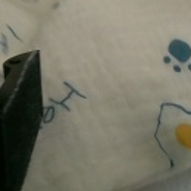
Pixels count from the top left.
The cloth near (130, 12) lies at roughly 16 cm from the camera.
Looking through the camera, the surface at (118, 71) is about 14 cm away.
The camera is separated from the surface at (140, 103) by 13 cm.
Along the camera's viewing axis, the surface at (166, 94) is 13 cm out.
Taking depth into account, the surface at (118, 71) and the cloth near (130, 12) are 4 cm apart.
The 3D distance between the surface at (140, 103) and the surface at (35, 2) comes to 9 cm.
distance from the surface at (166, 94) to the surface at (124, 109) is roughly 2 cm
